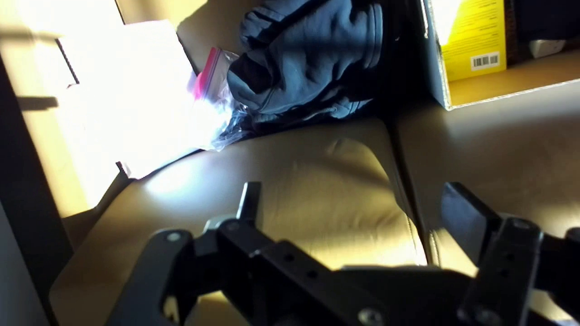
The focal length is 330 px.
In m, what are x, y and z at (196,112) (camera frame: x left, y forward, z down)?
(0.214, 0.749, -0.117)

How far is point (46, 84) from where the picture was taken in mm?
618

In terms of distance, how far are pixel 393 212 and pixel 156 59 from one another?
609 millimetres

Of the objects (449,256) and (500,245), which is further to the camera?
(449,256)

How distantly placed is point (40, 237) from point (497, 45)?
199.1cm

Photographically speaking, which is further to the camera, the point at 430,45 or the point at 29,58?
the point at 29,58

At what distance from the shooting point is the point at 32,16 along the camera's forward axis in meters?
0.617

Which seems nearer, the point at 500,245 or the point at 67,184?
the point at 500,245

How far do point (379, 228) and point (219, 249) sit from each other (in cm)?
32.7

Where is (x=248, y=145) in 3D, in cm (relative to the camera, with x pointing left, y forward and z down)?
(8.9, 68.0, -3.8)

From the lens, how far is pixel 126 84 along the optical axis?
0.681m

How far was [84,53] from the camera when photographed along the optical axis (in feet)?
2.101

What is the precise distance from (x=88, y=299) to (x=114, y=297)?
0.052m

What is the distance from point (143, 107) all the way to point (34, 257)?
4.927ft

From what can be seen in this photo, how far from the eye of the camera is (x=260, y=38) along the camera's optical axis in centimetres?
62.8

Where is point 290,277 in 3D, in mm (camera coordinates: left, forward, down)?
(0, 83, 28)

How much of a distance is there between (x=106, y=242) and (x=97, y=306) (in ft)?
0.361

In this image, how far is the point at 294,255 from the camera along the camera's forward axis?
0.303ft

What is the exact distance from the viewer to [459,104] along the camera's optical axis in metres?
0.511

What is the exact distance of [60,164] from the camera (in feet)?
2.134

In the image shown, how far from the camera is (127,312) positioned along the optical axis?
7.8cm

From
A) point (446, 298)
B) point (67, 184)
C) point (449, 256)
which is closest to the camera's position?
point (446, 298)

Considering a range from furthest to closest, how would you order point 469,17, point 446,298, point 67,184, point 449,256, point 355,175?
point 67,184 → point 469,17 → point 355,175 → point 449,256 → point 446,298
